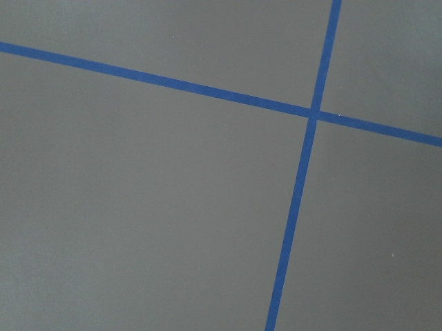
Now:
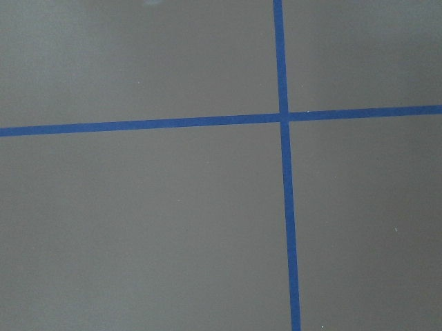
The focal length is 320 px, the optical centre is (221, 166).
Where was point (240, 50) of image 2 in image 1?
[288, 33]
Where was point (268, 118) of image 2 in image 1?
[297, 111]
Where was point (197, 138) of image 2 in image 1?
[219, 111]
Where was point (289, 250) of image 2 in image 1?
[282, 249]
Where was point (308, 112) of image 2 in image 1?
[339, 115]
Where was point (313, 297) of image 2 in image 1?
[294, 302]
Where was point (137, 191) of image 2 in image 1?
[143, 150]
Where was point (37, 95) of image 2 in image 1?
[61, 20]
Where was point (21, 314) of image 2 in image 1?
out of view
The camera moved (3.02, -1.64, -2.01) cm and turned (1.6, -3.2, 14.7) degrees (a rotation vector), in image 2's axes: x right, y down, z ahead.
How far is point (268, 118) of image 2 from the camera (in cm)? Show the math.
Match in image 1: (297, 111)
Lens distortion: small
Corrected for the turn = (297, 111) rotated by (-1.6, 3.2, -14.7) degrees = (300, 99)
Parallax in x = 300 - 268 = 32 px
Pixels from centre = 300 - 221 = 79 px
Depth = (focal length × move right - pixels from centre × move ahead) / parallax = (320 × 3.02 - 79 × (-2.01)) / 32 = (966.4 - (-158.79)) / 32 = 1125.19 / 32 = 35.2 cm
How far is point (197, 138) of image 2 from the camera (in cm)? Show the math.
Match in image 1: (219, 111)
Lens distortion: small
Corrected for the turn = (219, 111) rotated by (-1.6, 3.2, -14.7) degrees = (224, 120)
Parallax in x = 224 - 197 = 27 px
Pixels from centre = 224 - 221 = 3 px
Depth = (focal length × move right - pixels from centre × move ahead) / parallax = (320 × 3.02 - 3 × (-2.01)) / 27 = (966.4 - (-6.03)) / 27 = 972.43 / 27 = 36.0 cm
